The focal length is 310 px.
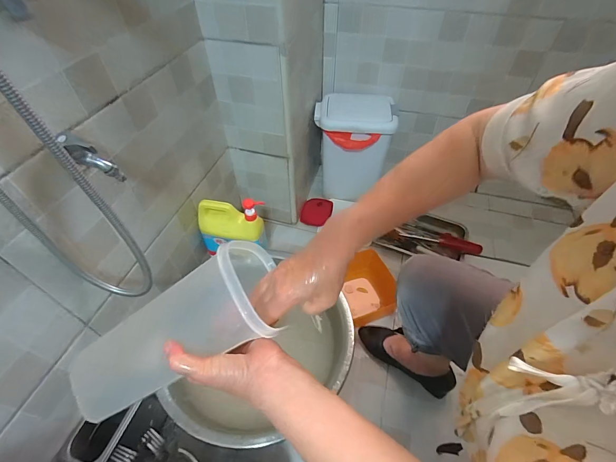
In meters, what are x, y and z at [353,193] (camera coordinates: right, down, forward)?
(0.175, -0.145, 1.203)

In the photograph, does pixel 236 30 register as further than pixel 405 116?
No

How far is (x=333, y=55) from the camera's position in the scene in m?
1.032

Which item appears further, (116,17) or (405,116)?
(405,116)

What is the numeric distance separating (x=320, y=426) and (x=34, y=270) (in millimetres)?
488

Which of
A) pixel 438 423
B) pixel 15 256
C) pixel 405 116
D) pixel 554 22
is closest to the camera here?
pixel 15 256

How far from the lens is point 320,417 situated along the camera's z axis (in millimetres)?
292

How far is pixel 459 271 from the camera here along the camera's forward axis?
0.483 metres

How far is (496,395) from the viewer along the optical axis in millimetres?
289

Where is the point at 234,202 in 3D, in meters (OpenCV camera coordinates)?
(-0.238, -0.093, 1.010)

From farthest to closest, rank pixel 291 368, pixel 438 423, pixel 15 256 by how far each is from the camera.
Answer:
pixel 438 423 → pixel 15 256 → pixel 291 368

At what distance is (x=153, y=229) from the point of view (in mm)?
731

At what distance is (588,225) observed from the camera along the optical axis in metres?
0.227

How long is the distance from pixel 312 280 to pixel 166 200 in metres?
0.538

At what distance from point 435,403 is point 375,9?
1.103 m

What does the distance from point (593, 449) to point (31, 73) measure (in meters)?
0.699

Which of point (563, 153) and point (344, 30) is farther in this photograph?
point (344, 30)

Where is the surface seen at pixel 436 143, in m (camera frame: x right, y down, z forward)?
(0.149, -0.102, 0.363)

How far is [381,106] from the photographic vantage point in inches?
42.11

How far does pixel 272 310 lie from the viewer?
349mm

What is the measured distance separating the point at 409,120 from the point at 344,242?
0.934 m

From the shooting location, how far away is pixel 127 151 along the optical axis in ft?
1.932

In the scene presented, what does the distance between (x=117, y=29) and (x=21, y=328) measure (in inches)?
19.89
